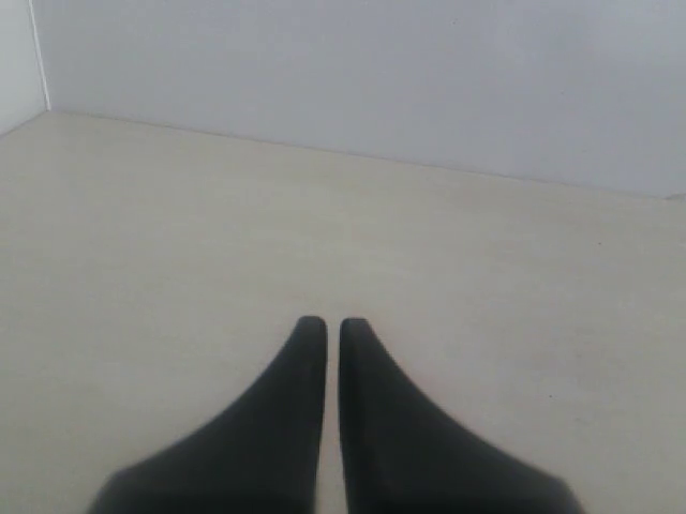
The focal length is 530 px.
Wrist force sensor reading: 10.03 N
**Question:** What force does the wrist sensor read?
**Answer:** The wrist force sensor reads 10.03 N.

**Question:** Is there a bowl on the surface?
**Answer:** No, there isn't.

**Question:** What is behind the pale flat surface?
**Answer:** A plain whitish wall.

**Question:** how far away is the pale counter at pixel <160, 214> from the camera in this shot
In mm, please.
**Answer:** The depth is 521 mm.

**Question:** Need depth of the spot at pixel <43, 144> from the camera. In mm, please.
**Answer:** The spot at pixel <43, 144> sits about 630 mm away.

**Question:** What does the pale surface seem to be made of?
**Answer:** Possibly wood or laminate.

